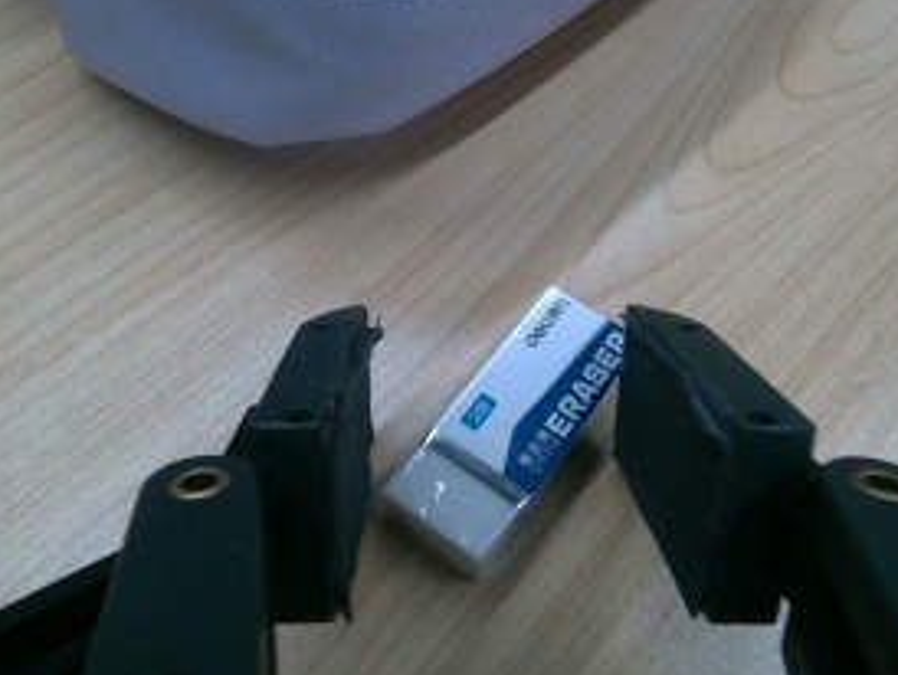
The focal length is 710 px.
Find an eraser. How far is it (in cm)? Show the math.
Position in the image: (509, 424)
Endpoints: (430, 546), (588, 309)
Apparent span = sqrt((588 - 430)^2 + (546 - 309)^2) = 285 px
Actual span: about 4.0 cm
Distance = focal length * actual span / apparent span = 710 * 4.0 / 285 = 10.0 cm
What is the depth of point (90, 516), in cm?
10.7
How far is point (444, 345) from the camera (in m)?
0.122
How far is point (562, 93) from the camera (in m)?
0.155
